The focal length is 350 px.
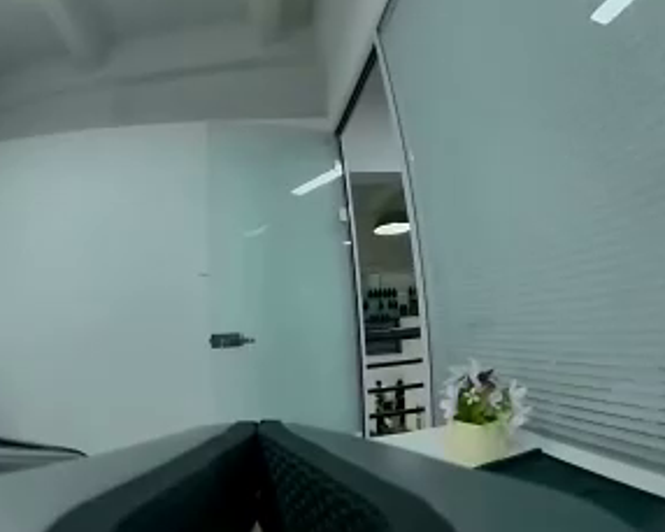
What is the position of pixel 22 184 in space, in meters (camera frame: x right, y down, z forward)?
(-2.270, -0.599, 1.938)

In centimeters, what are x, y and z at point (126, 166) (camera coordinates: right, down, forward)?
(-141.3, -70.1, 211.4)

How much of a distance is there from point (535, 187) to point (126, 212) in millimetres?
2246

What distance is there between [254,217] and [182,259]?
540 millimetres

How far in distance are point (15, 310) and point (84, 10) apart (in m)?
2.394

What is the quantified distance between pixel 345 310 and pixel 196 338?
0.964m

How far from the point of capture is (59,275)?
6.284 ft

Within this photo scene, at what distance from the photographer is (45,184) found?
1976 mm

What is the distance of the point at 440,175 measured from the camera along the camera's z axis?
1.214 metres

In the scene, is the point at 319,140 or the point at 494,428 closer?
the point at 494,428

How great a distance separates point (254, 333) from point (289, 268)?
46.4 cm

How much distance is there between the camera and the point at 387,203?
2.977 metres

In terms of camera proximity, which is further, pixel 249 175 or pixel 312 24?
pixel 312 24

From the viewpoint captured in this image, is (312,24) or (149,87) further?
(312,24)

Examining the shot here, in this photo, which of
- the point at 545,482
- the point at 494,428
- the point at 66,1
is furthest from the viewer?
the point at 66,1

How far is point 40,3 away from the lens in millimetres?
1711

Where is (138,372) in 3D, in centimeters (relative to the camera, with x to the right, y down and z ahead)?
(-118.7, 69.0, 193.7)

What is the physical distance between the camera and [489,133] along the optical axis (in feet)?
3.101

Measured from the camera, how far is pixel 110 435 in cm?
185.1

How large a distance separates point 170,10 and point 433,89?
2486 millimetres

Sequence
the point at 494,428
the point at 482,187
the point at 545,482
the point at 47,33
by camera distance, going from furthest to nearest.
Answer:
the point at 47,33 > the point at 482,187 > the point at 494,428 > the point at 545,482

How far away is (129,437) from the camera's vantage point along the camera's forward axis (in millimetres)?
1872

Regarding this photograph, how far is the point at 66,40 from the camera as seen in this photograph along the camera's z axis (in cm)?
196.3
